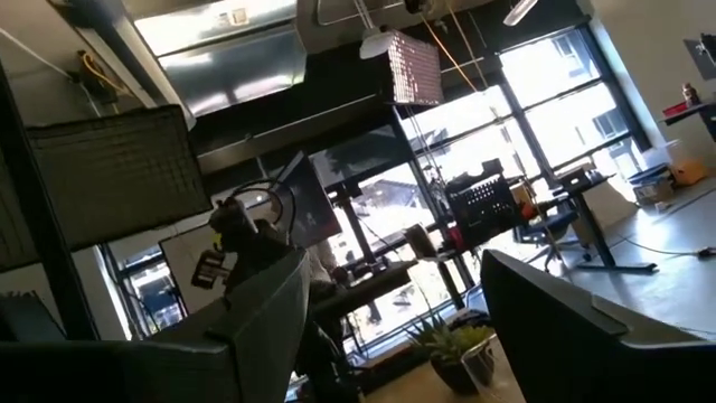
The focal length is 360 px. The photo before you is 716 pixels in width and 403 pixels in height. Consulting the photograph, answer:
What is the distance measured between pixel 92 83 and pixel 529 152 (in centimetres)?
423.9

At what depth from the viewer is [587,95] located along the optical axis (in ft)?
14.519

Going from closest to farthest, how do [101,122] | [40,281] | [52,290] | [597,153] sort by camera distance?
[52,290] < [101,122] < [40,281] < [597,153]

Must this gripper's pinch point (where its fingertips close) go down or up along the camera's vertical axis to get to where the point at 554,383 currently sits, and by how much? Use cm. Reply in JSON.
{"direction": "down", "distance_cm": 1.8}

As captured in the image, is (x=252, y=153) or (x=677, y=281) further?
(x=252, y=153)

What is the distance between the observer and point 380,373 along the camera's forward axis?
0.769 meters

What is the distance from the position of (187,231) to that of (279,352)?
379.1cm

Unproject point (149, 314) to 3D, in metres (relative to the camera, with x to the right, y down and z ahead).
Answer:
(-2.134, 1.103, 3.554)

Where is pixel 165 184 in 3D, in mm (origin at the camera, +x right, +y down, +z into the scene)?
(-1036, -95, 1867)

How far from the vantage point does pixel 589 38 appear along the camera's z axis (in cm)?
448.6

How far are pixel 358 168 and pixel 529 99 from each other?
2286 millimetres

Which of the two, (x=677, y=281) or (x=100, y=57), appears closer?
(x=100, y=57)

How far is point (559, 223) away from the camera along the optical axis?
3.633m

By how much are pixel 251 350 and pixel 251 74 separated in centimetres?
317.6

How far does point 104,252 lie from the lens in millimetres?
3509

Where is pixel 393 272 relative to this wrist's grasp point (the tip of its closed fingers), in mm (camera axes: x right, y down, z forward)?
(84, 215, 1101)

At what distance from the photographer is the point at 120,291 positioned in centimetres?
347.0

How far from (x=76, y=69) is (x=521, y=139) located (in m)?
4.203

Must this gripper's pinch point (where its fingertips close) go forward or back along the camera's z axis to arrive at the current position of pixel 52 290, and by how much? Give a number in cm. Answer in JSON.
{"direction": "forward", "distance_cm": 53.3}

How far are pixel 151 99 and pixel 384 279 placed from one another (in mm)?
1795

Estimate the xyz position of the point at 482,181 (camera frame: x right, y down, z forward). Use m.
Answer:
(0.888, -0.155, 2.734)

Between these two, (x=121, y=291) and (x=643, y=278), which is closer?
(x=643, y=278)

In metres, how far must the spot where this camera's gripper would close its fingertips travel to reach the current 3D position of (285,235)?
0.492

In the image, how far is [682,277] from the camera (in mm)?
2521

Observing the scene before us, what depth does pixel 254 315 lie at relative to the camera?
6.6cm

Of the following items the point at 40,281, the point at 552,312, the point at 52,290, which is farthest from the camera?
the point at 40,281

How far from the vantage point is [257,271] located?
543mm
